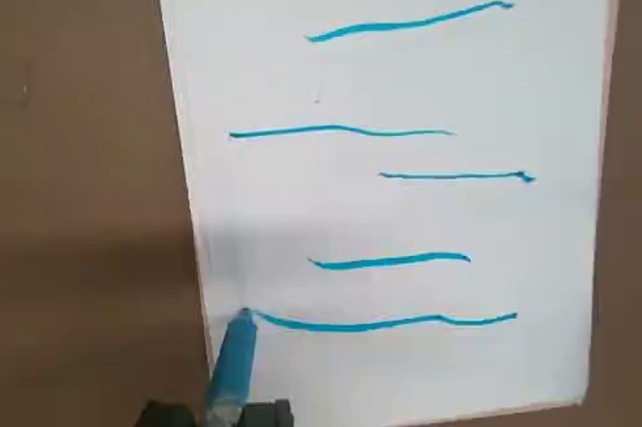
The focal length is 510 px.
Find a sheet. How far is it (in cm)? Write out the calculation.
Location: (403, 380)
Endpoints: (188, 193), (598, 193)
Apparent size = 598 - 188 = 410 px
Real size ≈ 22.1 cm
Distance from the camera = focal length × real size / apparent size = 510 × 22.1 / 410 = 27.5 cm
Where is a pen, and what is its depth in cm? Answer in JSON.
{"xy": [234, 363], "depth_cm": 19.7}
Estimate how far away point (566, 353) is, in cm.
29.6
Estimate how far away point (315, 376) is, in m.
0.29
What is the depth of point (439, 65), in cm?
25.0
